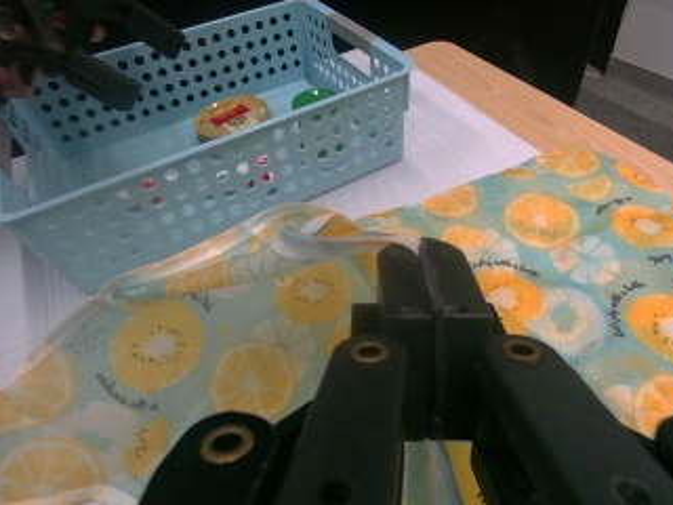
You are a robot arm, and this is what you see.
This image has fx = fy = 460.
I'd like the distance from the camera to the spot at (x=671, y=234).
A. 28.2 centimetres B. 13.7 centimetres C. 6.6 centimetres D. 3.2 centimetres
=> A. 28.2 centimetres
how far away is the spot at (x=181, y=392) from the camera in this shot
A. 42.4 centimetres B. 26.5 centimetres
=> B. 26.5 centimetres
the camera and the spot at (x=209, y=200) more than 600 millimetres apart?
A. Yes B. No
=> B. No
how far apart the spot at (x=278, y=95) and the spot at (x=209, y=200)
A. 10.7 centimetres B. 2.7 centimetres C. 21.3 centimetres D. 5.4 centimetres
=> C. 21.3 centimetres
